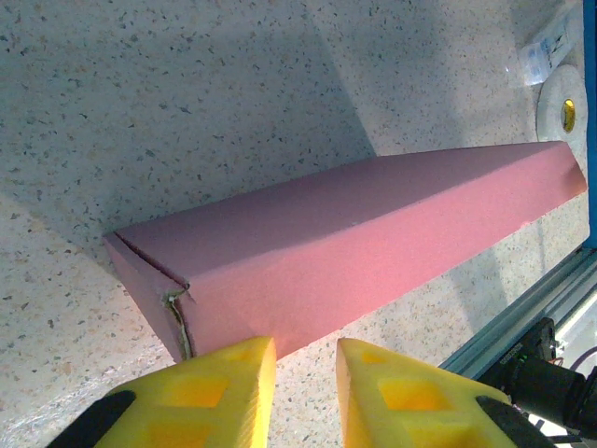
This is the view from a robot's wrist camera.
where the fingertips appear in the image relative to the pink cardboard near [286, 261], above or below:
Below
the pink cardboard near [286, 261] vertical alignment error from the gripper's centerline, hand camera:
Up by 21 millimetres
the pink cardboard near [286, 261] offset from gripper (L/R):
Left by 5 millimetres
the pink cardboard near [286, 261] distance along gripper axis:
12 millimetres
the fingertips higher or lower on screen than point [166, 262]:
Lower
